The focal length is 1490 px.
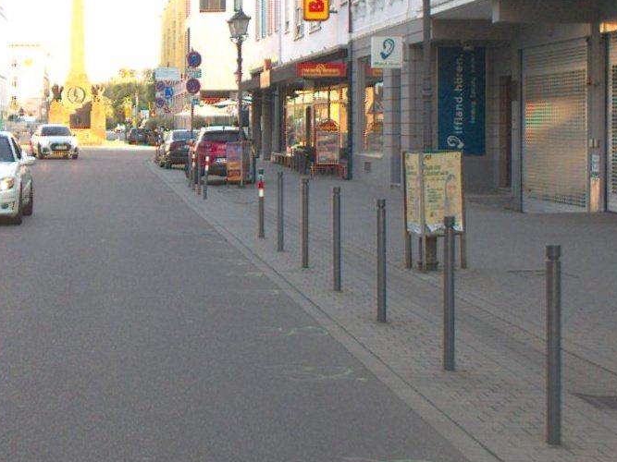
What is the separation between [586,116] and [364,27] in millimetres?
9533

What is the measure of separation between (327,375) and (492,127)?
2659 cm

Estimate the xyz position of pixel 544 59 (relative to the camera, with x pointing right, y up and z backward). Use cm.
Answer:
(482, 338, -3118)

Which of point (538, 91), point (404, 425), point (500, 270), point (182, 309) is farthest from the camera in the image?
point (538, 91)

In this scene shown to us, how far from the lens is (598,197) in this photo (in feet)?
91.4

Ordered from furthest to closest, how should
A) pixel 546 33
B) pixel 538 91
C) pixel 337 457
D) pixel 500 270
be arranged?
1. pixel 538 91
2. pixel 546 33
3. pixel 500 270
4. pixel 337 457

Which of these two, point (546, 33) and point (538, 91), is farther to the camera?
point (538, 91)

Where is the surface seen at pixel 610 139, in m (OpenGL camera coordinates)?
(5.37, 1.57, -27.36)

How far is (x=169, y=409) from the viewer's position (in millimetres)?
8158

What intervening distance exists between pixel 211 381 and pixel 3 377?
126 cm

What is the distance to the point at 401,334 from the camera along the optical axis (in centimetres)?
1139

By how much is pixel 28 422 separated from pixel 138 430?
0.58m

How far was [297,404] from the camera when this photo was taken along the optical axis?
8392mm

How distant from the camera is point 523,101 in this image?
107 feet

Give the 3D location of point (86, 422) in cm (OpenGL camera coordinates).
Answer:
(-113, -93, -765)

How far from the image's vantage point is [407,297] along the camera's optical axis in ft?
46.1

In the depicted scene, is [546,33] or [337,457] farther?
[546,33]

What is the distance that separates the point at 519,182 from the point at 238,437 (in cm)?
2614

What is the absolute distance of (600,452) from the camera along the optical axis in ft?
24.8

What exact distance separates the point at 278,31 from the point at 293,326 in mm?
48796

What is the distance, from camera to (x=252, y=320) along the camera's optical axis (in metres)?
11.9

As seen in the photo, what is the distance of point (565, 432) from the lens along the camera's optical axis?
763 cm
